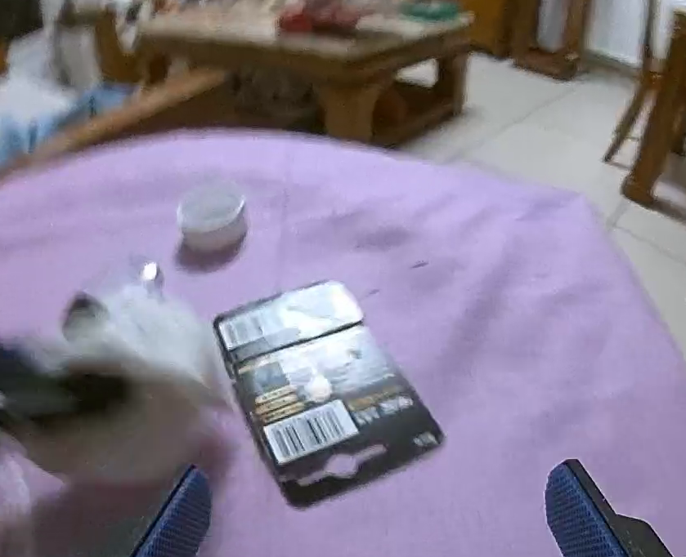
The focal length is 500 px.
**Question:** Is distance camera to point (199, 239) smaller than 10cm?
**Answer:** no

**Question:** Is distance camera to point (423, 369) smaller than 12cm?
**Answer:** no

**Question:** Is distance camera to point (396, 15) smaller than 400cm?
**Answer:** yes

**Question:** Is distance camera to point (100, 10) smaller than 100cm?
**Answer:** no

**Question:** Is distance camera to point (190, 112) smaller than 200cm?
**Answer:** yes

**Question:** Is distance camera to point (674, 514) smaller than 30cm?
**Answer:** yes

